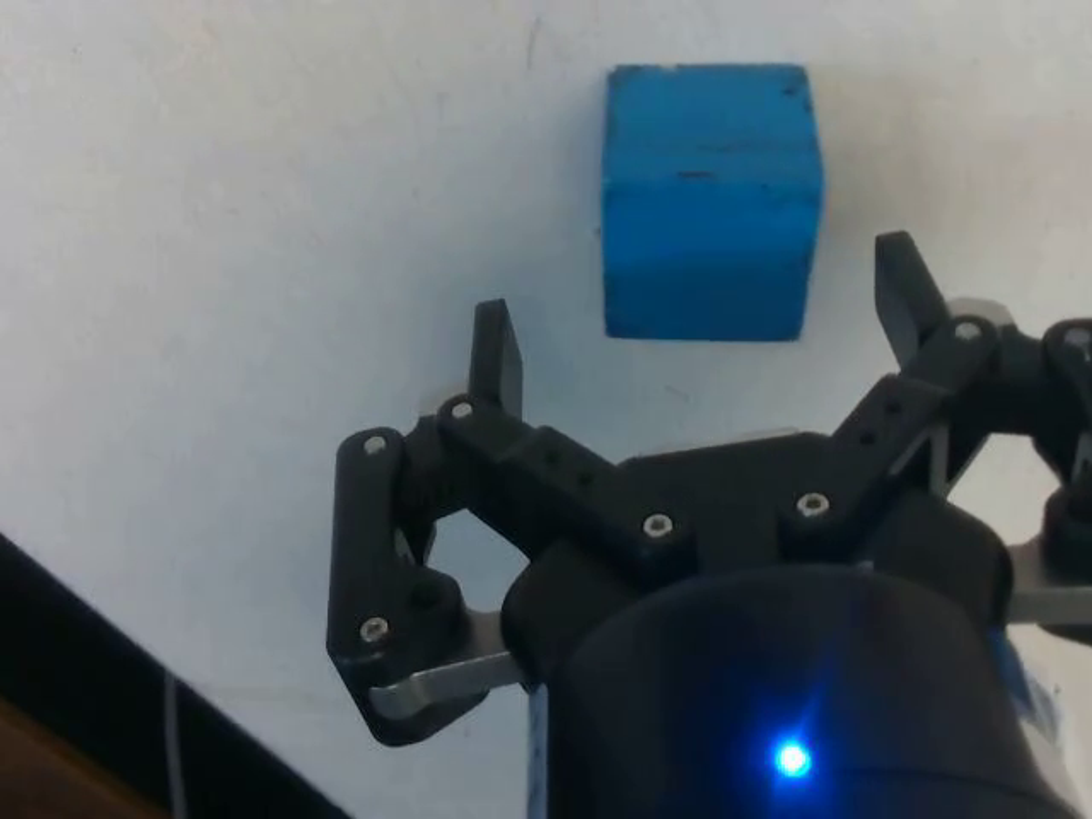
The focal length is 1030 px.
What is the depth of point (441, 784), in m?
0.600
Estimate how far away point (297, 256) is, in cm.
31.9
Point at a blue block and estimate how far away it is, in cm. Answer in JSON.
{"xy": [710, 149], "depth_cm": 24.1}
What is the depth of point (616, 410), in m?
0.361
